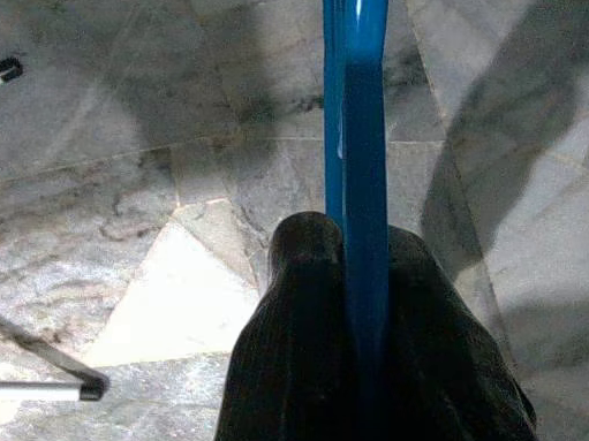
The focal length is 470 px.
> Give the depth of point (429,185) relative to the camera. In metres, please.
0.613 metres.
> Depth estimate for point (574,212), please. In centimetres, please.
58.7 centimetres.
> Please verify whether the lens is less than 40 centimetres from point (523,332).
No.
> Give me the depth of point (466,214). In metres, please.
0.609 metres.
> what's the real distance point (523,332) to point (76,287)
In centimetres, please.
64.4 centimetres.
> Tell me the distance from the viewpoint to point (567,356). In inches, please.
23.9 inches.
